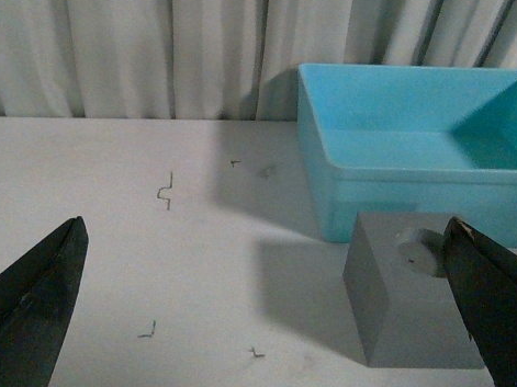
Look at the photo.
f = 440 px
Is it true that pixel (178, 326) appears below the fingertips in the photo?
yes
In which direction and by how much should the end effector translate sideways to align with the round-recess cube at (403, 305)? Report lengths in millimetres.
118 mm right
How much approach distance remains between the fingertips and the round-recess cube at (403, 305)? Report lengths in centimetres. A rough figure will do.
12 cm
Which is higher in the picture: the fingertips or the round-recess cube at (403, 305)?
the fingertips
